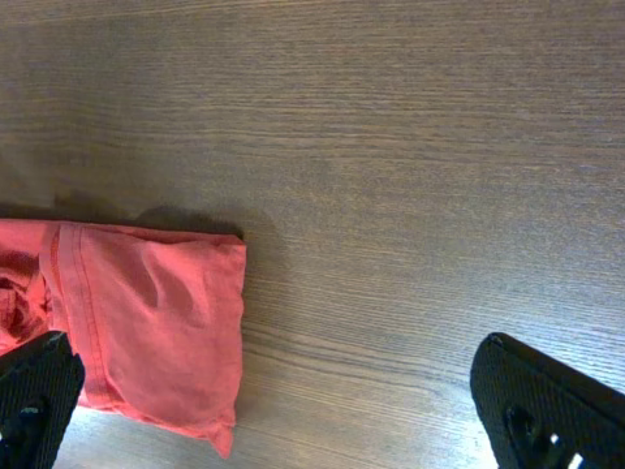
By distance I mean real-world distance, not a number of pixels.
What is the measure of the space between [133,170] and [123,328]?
5.23 inches

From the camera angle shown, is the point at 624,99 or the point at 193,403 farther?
the point at 193,403

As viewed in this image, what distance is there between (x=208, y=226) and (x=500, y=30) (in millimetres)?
244

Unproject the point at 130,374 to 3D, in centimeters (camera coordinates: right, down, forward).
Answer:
(-14.4, 11.1, 32.3)

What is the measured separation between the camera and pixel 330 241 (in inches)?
12.61

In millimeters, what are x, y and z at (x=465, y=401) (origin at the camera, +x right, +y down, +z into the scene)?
(111, 122, 319)

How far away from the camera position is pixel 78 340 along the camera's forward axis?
12.93 inches

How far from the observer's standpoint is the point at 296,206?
1.054ft

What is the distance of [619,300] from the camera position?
0.283 m

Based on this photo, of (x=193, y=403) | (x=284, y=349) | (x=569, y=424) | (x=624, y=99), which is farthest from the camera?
(x=284, y=349)

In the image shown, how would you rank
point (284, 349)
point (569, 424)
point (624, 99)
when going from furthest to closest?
1. point (284, 349)
2. point (624, 99)
3. point (569, 424)

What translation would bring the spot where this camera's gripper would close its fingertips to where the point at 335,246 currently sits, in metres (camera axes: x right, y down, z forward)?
(0.025, -0.025, 0.226)

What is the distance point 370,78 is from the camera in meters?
0.292

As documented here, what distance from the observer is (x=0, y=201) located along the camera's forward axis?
1.287ft

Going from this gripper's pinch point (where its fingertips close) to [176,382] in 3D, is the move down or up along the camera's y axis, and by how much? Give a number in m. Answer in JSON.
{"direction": "down", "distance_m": 0.080}

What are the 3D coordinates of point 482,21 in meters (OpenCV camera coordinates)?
(0.105, -0.132, 0.270)

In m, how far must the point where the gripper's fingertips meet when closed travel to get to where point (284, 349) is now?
0.260

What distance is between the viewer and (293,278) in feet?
1.092

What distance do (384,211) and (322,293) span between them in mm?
79

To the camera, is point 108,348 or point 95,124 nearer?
point 108,348

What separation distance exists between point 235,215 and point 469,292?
7.16 inches

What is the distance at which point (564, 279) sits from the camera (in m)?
0.288

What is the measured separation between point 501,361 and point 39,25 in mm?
430

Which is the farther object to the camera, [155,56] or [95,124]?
[95,124]

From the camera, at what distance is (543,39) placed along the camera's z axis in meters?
0.265

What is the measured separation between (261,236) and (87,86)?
0.199 m

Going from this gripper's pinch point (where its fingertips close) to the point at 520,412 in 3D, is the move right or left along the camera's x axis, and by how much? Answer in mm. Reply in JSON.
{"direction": "right", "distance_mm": 48}
